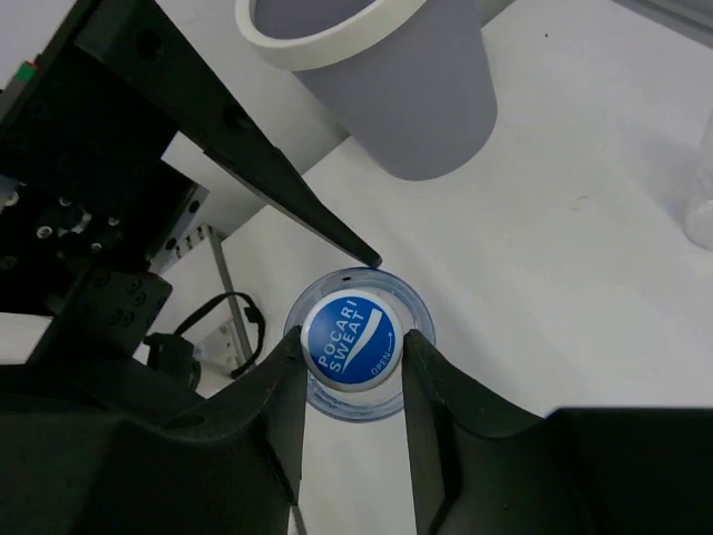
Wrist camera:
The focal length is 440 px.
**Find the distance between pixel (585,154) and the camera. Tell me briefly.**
52.1 cm or so.

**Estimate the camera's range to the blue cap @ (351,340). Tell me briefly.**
The depth is 12.3 cm.

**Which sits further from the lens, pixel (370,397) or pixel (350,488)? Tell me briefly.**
Pixel (350,488) is the farther one.

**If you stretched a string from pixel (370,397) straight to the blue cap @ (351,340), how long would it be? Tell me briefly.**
The distance is about 4.9 cm.

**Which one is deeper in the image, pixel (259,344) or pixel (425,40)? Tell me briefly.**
Looks like pixel (259,344).

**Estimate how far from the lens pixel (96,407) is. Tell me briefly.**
14.9 cm or so.

